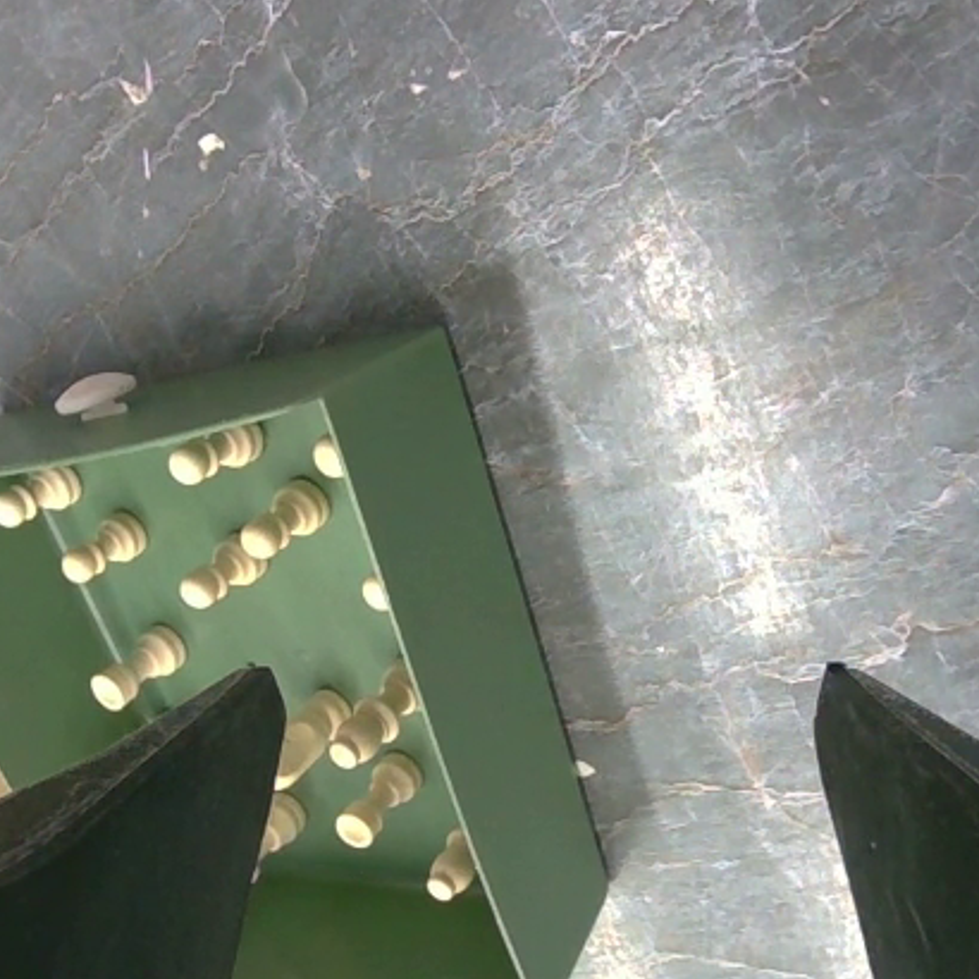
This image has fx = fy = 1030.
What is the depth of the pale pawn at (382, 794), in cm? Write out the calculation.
Physical size ≈ 3.3 cm
Edges: (345, 838), (412, 761)
Apparent size = √((412 - 345)² + (838 - 761)²) = 102 px
Distance from the camera = focal length · physical size / apparent size = 1030 · 3.3 / 102 = 33.3 cm
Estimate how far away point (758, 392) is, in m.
0.24
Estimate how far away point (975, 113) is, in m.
0.20
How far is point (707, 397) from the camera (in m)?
0.25
